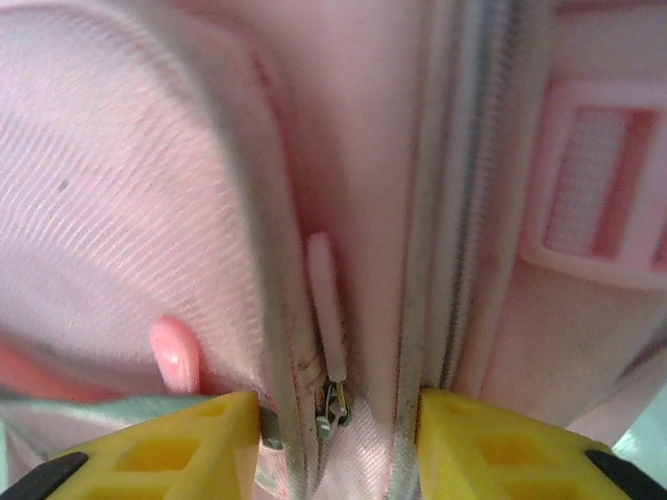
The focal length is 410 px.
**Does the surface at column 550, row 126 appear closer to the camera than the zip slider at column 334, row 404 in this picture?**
Yep

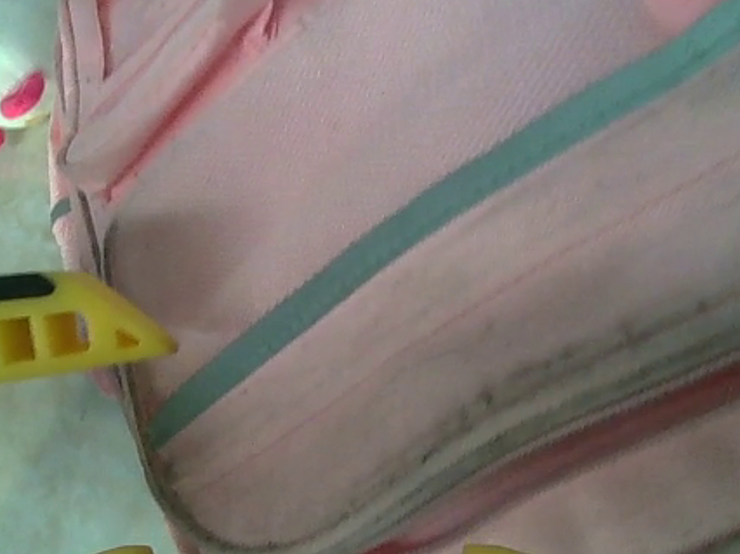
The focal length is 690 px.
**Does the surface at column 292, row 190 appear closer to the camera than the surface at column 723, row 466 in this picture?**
Nope

